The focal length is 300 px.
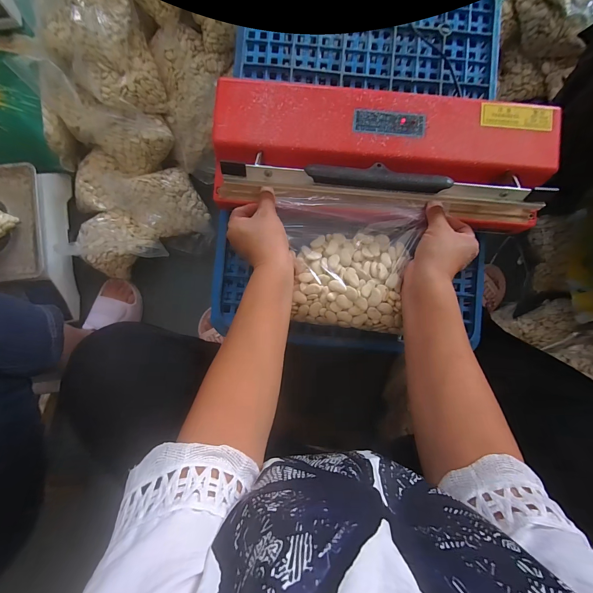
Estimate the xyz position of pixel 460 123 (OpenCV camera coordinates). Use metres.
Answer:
(0.200, -0.211, 0.361)

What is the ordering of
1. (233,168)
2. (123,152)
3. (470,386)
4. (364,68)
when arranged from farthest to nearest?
(123,152) → (364,68) → (233,168) → (470,386)

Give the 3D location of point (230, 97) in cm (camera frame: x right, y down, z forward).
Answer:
(-7.9, -24.1, 35.8)

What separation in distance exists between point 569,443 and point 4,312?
2.341 feet

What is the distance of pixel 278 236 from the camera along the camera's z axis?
1.134 ft

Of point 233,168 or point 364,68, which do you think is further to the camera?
point 364,68

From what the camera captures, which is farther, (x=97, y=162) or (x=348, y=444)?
(x=97, y=162)

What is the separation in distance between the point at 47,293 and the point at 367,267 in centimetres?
69.5

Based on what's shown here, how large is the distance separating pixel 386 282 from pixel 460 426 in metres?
0.17

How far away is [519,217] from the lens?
397 mm

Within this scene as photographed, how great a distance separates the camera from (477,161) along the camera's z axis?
0.36m

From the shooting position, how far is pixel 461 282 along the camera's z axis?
1.471ft

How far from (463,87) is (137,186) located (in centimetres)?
65.2

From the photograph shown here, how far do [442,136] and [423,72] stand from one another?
17.5cm

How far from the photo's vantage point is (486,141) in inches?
14.24

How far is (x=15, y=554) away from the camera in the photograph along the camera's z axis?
476 millimetres

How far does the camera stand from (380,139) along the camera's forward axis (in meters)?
0.36

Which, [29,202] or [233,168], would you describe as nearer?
[233,168]

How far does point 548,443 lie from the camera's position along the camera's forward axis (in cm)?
34.8

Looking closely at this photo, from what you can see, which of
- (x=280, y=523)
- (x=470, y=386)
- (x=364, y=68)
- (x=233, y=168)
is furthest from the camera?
(x=364, y=68)

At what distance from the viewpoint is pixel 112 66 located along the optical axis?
1.968 ft

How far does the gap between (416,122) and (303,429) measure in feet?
1.80

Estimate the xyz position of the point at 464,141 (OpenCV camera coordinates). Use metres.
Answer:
(0.205, -0.188, 0.360)
